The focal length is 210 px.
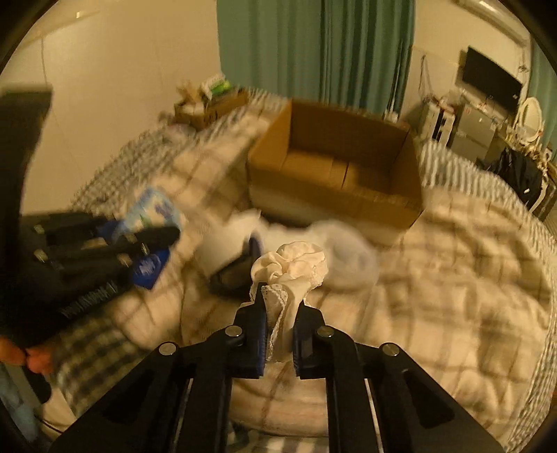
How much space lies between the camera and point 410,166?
0.265 metres

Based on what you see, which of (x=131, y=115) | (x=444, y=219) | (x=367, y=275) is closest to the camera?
(x=367, y=275)

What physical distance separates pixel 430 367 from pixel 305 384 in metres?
0.111

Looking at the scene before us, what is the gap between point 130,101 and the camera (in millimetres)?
457

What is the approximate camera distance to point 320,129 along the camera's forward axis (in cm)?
35.1

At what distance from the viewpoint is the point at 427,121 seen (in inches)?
51.87

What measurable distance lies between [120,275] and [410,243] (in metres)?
0.340

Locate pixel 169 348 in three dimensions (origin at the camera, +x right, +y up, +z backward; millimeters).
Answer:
(-39, -41, -62)

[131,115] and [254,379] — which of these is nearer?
[254,379]

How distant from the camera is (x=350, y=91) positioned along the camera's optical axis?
1880 mm

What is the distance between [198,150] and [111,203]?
0.291 m

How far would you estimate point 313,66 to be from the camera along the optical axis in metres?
1.632

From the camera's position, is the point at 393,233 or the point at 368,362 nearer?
the point at 368,362

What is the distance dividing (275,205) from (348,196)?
0.328 feet

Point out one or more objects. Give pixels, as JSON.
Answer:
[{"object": "cream lace-edged cloth", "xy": [290, 269]}]

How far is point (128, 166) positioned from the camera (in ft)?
1.537

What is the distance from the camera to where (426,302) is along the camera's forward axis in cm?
17.0

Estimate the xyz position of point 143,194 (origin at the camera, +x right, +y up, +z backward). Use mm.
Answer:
(-95, 28, -128)
